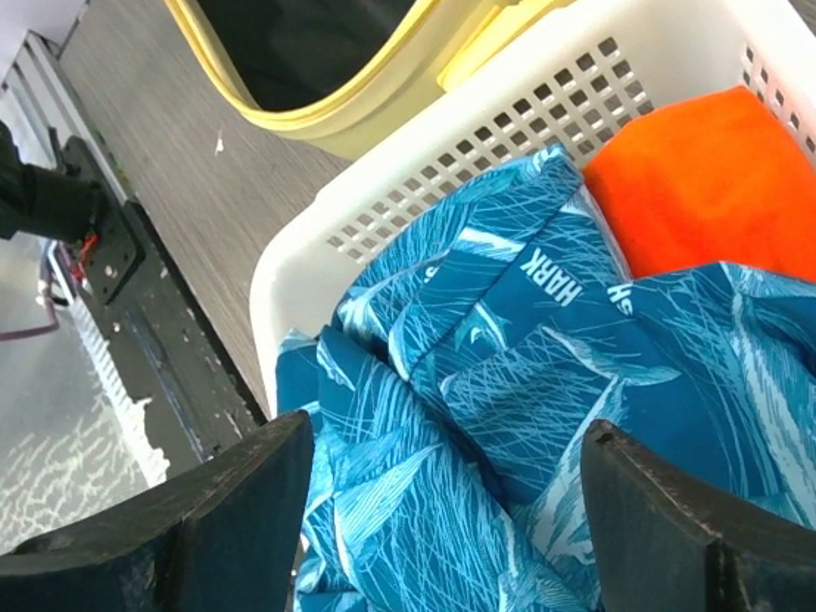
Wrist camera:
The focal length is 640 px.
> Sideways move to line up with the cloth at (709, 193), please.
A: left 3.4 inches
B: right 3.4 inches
B
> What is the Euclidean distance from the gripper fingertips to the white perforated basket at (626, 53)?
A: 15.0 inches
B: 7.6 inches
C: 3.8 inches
B
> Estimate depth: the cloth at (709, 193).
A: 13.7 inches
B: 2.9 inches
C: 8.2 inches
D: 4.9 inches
C
